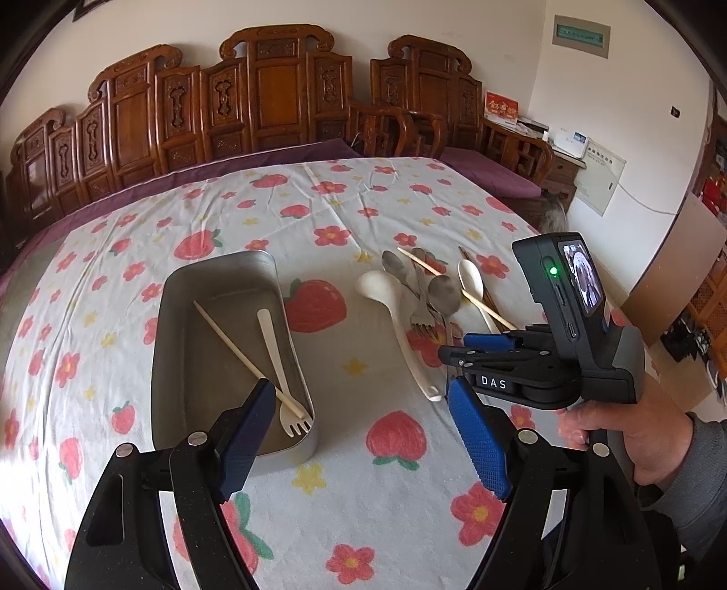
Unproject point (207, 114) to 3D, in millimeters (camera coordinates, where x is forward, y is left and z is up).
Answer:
(855, 678, 848)

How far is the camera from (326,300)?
1.019 ft

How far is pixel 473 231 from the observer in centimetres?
45.2

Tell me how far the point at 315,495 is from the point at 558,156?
5.761 ft

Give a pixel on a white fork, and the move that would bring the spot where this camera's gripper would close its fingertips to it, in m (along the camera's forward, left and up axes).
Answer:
[277,358], offset (0.116, 0.079, -0.011)

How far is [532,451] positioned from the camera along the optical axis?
0.06 m

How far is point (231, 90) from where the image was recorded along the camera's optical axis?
2.745 ft

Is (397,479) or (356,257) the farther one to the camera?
(356,257)

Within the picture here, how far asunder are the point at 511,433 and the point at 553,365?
0.303ft

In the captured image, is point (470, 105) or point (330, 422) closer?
point (330, 422)

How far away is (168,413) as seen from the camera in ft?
0.56

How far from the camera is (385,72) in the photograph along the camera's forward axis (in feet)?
3.32

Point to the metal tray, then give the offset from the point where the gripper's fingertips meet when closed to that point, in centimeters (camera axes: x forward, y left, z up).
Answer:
(191, 327), offset (13.4, 18.8, 1.5)

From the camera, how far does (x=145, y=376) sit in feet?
0.71

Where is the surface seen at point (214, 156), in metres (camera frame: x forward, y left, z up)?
(0.985, 0.665, 0.683)

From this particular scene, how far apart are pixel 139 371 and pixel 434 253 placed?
1.338ft

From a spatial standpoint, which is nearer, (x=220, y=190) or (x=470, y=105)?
(x=220, y=190)

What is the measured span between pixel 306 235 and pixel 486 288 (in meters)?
0.26

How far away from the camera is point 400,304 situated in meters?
0.30
